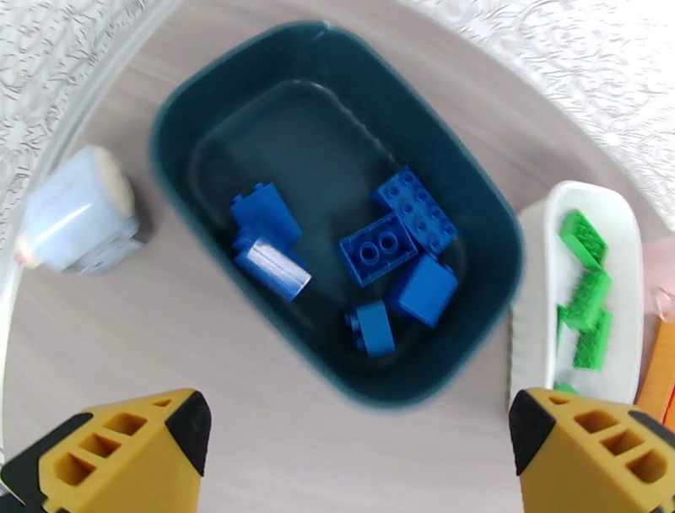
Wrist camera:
| measured fingertip distance to the dark teal tub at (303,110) | 0.233 m. |
| TCP lateral offset to the blue lego at (402,195) | 0.038 m to the right. |
| viewer distance to the blue lego at (402,195) | 0.251 m. |
